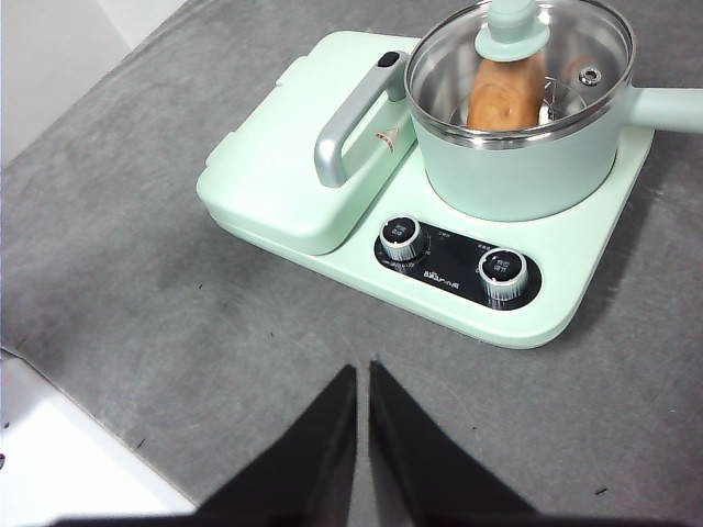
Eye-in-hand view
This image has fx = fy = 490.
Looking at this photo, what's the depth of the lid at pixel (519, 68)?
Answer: 35.1 cm.
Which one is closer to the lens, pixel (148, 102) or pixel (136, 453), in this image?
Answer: Pixel (136, 453).
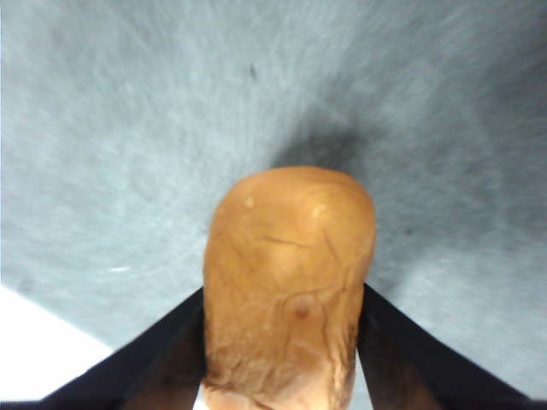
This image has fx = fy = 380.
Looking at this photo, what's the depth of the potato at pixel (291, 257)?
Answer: 9.3 cm.
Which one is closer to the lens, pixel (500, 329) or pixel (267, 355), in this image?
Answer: Pixel (267, 355).
